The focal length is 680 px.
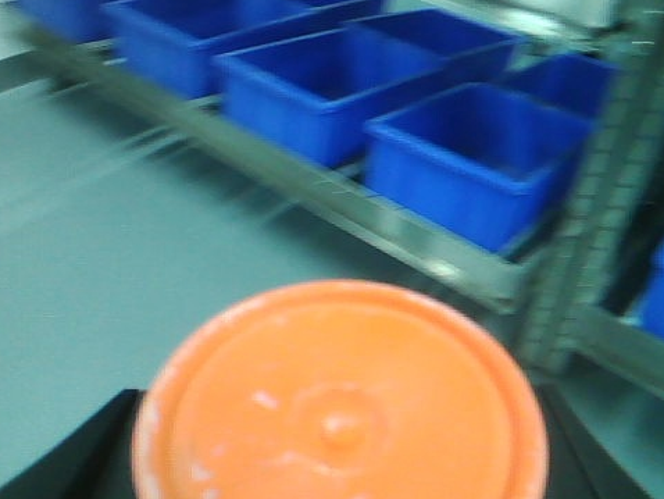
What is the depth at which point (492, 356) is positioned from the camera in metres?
0.103

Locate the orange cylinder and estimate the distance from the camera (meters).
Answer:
(339, 435), 0.091 meters

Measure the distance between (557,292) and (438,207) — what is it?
273mm

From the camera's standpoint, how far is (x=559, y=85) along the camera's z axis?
1.586 metres

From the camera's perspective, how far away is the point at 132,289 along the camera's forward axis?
1669 millimetres

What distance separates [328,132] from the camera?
56.25 inches

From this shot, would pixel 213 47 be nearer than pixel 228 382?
No

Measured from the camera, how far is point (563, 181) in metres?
1.388

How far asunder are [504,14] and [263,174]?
0.651m

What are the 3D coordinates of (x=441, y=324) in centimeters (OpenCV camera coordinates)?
(1.7, 1.1, 10.6)

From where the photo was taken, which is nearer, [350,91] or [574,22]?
[574,22]

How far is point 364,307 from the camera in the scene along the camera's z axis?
0.106 meters

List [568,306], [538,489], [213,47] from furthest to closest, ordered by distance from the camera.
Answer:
[213,47] > [568,306] > [538,489]

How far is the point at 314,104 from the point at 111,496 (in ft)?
4.322

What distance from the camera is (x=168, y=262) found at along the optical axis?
174.7cm

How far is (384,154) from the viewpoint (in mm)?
1340

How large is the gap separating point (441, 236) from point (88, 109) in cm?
148.3

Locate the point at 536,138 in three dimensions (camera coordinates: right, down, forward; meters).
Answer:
(0.471, -0.256, 1.584)
